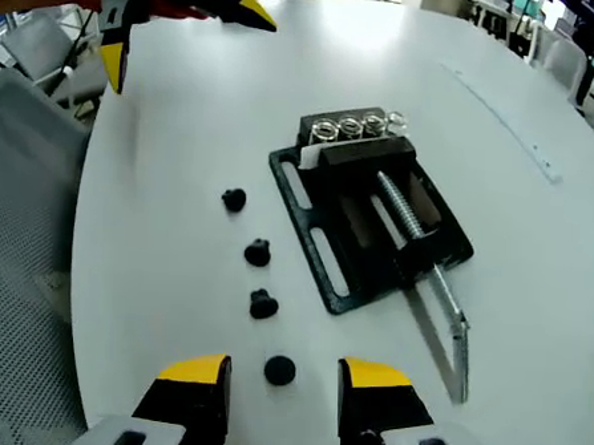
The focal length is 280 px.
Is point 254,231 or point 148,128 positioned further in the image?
point 148,128

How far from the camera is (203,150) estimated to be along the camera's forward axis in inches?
10.05

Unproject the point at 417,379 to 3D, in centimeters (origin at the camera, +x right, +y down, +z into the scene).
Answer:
(8.4, 10.6, 15.9)

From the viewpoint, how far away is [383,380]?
0.08 m

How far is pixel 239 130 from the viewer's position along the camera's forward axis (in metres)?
0.27

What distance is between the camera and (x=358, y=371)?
90 millimetres

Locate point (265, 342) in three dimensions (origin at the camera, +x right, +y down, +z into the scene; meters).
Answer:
(-0.020, 0.077, 0.169)

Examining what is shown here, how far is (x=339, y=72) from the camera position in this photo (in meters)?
0.35

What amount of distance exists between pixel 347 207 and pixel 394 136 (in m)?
0.08

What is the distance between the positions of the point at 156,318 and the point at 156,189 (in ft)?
0.38

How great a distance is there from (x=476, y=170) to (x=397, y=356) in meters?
0.23

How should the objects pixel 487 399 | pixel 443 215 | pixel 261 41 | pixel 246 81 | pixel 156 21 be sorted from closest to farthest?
pixel 487 399
pixel 443 215
pixel 246 81
pixel 261 41
pixel 156 21

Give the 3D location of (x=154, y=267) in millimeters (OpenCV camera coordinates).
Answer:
(-106, 34, 190)

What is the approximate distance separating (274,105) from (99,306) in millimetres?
266

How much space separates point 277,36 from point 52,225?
44.7 cm

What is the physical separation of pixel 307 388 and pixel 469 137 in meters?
0.34

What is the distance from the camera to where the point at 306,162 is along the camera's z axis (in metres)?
0.21

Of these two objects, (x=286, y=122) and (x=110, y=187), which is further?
(x=286, y=122)

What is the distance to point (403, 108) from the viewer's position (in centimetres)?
31.6

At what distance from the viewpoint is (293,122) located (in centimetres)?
28.3

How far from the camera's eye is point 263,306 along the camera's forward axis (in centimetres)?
16.9

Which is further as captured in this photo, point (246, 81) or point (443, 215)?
point (246, 81)

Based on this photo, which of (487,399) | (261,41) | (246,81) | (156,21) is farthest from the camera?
(156,21)
